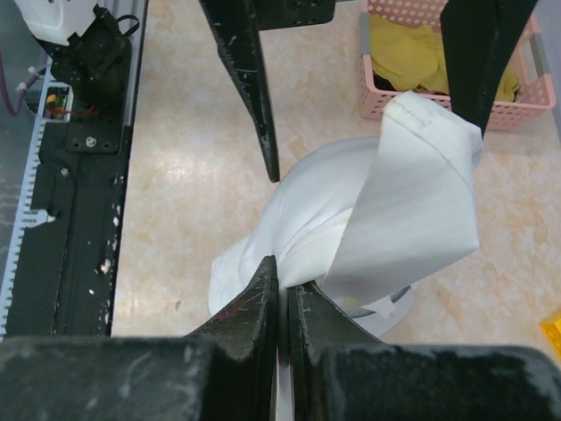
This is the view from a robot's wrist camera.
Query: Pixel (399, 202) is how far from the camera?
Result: about 10.5 centimetres
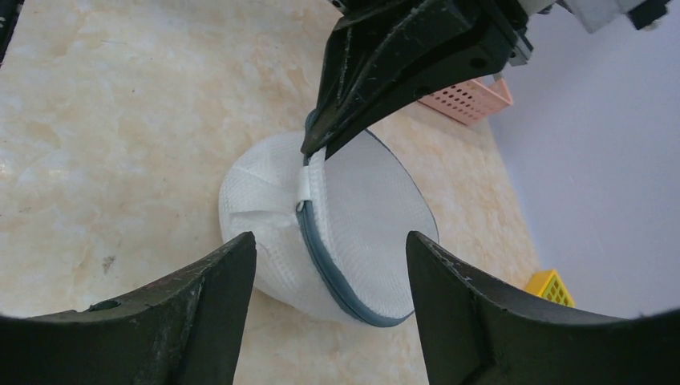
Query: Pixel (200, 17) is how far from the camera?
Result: about 36.3 centimetres
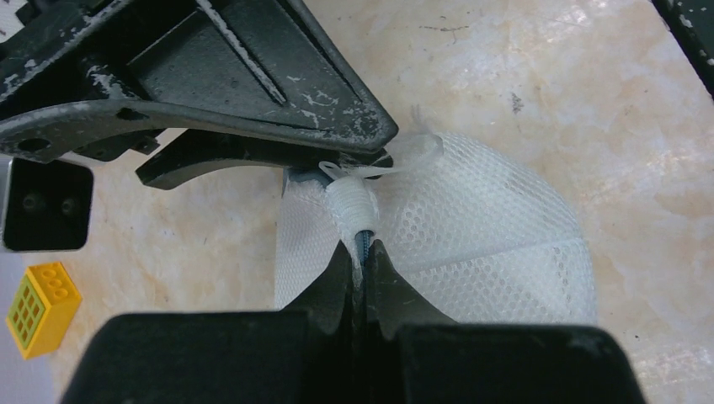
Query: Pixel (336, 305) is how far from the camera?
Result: about 8.3 centimetres
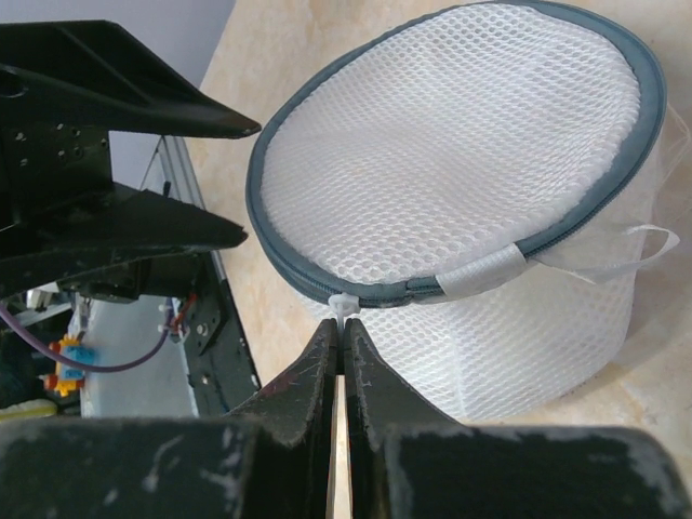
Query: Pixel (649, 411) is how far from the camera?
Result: about 19.2 centimetres
